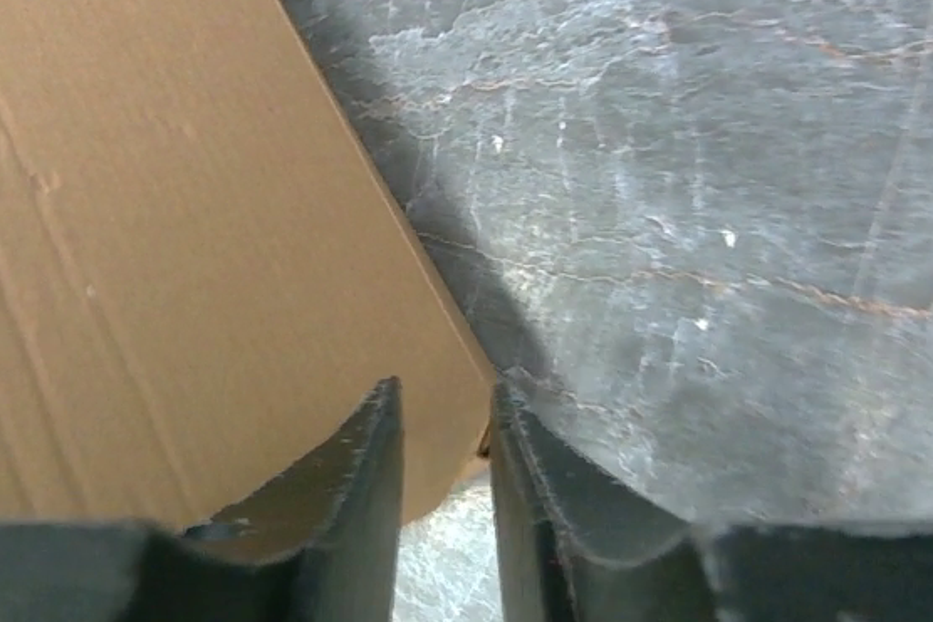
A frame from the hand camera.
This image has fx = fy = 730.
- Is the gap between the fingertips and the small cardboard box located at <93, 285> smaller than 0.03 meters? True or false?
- False.
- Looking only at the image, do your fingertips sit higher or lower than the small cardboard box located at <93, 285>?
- Lower.
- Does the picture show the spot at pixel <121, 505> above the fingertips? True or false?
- False.
